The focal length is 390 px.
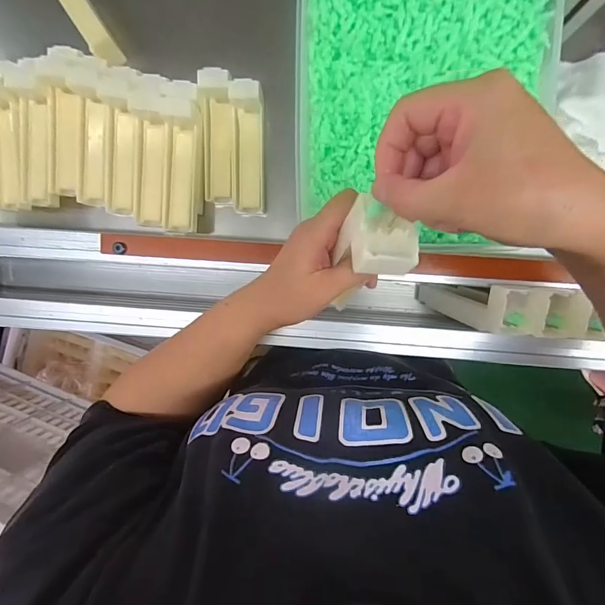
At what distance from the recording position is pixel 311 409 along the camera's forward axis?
0.270 m

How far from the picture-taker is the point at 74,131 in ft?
1.544

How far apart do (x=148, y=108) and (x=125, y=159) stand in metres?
0.067

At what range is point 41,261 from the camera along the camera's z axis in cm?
54.7

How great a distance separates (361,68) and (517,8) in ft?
0.496

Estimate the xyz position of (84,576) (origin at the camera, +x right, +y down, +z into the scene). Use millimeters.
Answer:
(-98, 124, 170)

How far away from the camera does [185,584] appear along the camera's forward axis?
173 mm

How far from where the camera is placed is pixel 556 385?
3.640ft

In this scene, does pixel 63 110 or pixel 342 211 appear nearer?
pixel 342 211

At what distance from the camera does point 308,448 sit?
0.245 m

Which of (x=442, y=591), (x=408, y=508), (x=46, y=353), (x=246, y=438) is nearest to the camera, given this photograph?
(x=442, y=591)

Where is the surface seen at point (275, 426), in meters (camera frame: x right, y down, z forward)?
(-0.017, 0.083, 0.255)

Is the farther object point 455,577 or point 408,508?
point 408,508

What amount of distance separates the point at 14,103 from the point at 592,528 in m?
0.654

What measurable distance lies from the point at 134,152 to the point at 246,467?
15.62 inches

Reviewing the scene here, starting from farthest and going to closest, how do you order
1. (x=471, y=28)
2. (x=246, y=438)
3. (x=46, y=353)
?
1. (x=46, y=353)
2. (x=471, y=28)
3. (x=246, y=438)

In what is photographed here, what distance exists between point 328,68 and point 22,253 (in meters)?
0.457

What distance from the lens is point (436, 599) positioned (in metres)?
0.177

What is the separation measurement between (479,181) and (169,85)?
1.311 feet

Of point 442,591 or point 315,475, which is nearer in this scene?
point 442,591

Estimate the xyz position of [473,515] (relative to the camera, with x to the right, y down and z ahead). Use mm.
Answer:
(93, 116, 202)

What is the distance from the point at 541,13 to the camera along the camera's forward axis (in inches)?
14.86

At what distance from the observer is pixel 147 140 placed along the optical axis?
464 millimetres
